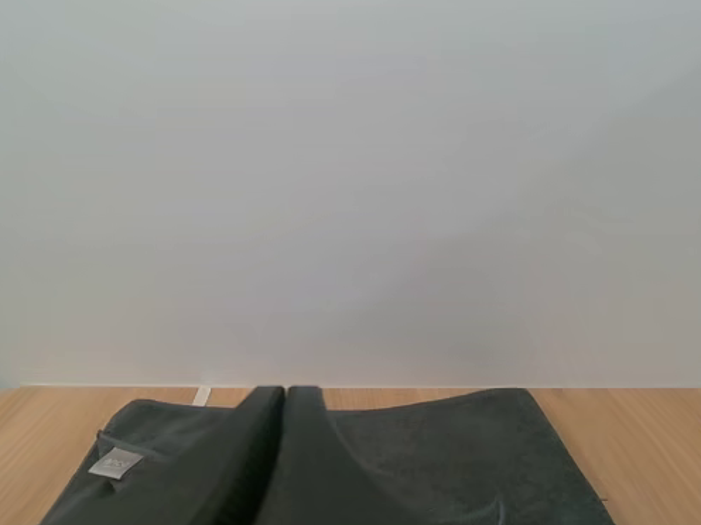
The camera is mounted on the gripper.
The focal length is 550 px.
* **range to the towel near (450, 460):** 0.42 metres.
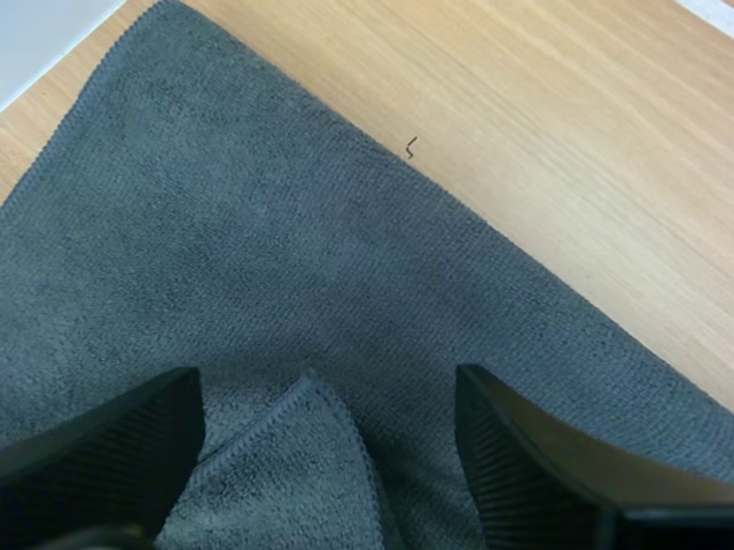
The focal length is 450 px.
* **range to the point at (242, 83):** 0.17 metres.
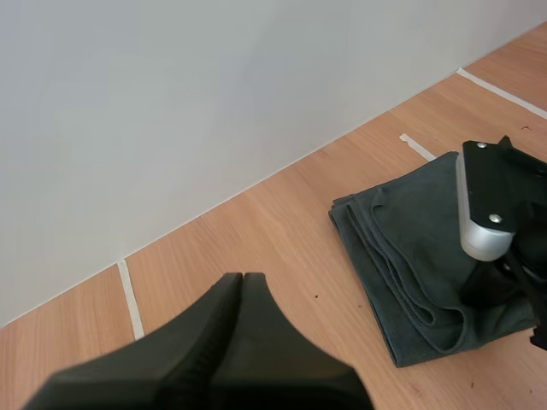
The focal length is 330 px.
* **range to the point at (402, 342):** 0.32 metres.
